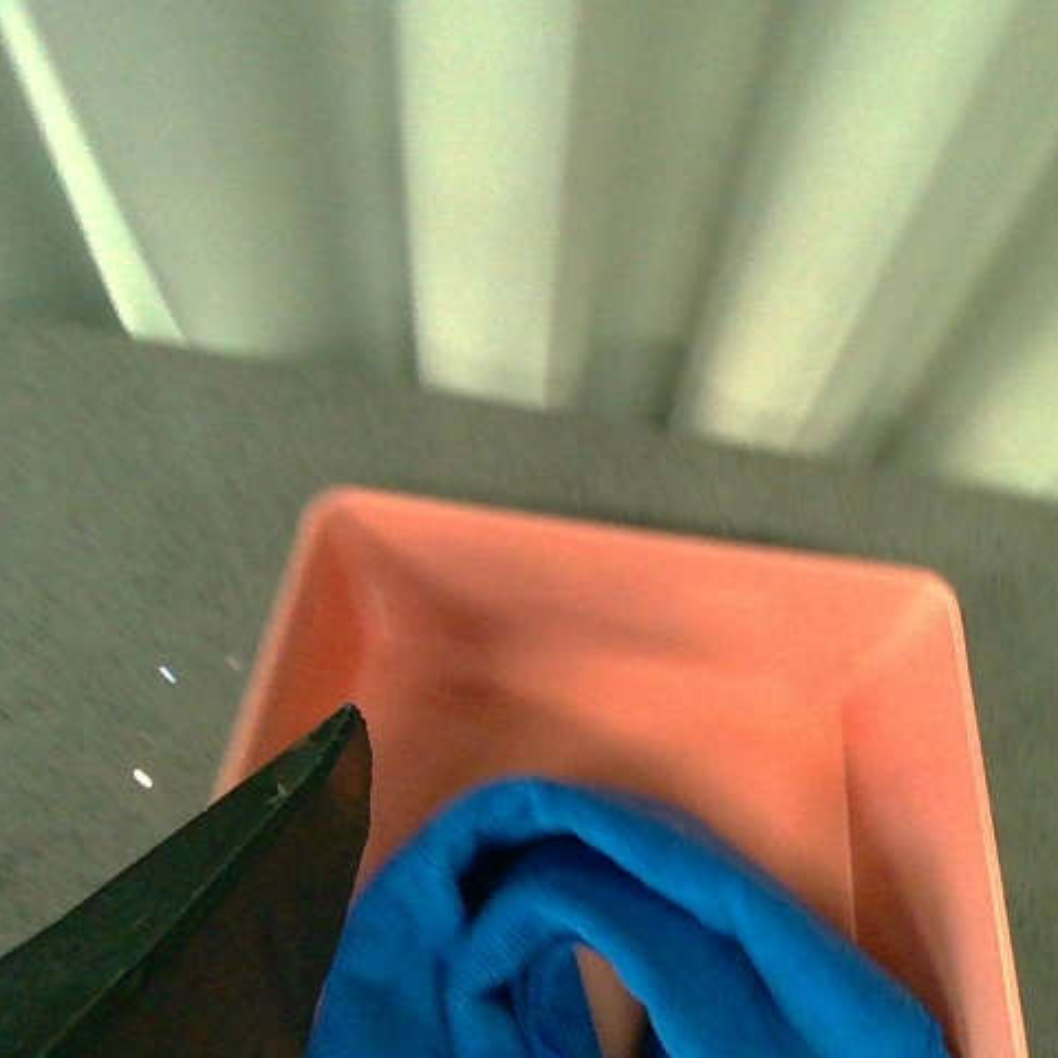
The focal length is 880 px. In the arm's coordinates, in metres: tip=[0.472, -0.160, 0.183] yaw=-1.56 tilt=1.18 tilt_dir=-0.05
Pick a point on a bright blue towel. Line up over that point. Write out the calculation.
Bright blue towel: at (605, 924)
Going straight down, the gripper lands at: (557, 1034)
Error right in the picture: about 0.010 m
Error up in the picture: about 0.025 m
Picture right, in the arm's axes = (cos(yaw), sin(yaw)) = (cos(-1.56), sin(-1.56)) = (0.011, -1.000)
Picture up, in the arm's axes = (-sin(yaw), cos(yaw)) = (1.000, 0.011)
Move = error right * picture right + error up * picture up = 0.010 * (0.011, -1.000) + 0.025 * (1.000, 0.011) = (0.025, -0.010) m
Goal = tip + move = (0.472, -0.160) + (0.025, -0.010) = (0.497, -0.170) m
Distance to move = sqrt(0.025^2 + (-0.010)^2) = 0.027 m
Already lined up (within 0.02 m)? 0.027 >= 0.02, so no
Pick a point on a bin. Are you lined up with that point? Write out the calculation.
Bin: at (671, 640)
Going straight down, the gripper lands at: (557, 1034)
Error right in the picture: about 0.042 m
Error up in the picture: about 0.162 m
Picture right, in the arm's axes = (cos(yaw), sin(yaw)) = (cos(-1.56), sin(-1.56)) = (0.011, -1.000)
Picture up, in the arm's axes = (-sin(yaw), cos(yaw)) = (1.000, 0.011)
Move = error right * picture right + error up * picture up = 0.042 * (0.011, -1.000) + 0.162 * (1.000, 0.011) = (0.162, -0.040) m
Goal = tip + move = (0.472, -0.160) + (0.162, -0.040) = (0.634, -0.200) m
Distance to move = sqrt(0.162^2 + (-0.040)^2) = 0.167 m
Lined up (within 0.02 m)? 0.167 >= 0.02, so no
